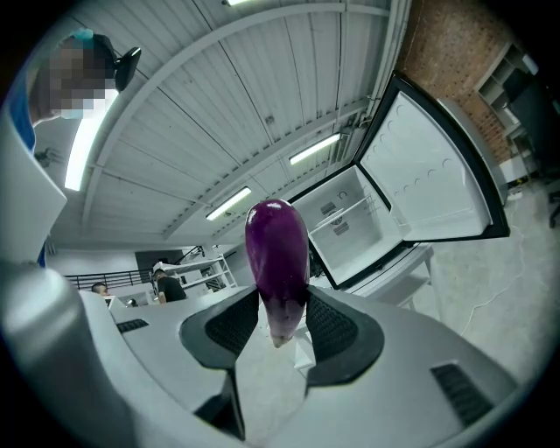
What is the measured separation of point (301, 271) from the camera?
0.095 meters

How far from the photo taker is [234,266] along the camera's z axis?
542.8 cm

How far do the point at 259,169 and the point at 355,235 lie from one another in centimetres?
253.0

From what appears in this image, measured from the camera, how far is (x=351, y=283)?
514 mm

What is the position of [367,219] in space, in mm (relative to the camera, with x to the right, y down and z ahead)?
(496, -22, 691)

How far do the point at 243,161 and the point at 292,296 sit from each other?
103.05 inches

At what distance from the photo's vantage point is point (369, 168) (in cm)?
47.1

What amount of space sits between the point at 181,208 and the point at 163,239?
1096 mm

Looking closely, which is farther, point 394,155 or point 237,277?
point 237,277

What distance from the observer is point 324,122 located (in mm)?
2116

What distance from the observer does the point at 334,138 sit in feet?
7.640

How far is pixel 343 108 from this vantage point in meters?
2.034

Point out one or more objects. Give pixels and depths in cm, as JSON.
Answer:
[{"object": "fridge", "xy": [350, 224], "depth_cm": 72.6}, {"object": "eggplant", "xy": [276, 249], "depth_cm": 8.7}]

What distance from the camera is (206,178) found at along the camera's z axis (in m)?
2.138

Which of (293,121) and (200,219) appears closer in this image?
(293,121)

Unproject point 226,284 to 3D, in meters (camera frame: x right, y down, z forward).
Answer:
(-1.694, 1.865, 3.595)

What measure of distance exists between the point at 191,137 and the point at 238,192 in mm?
1308

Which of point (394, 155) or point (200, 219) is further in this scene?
point (200, 219)
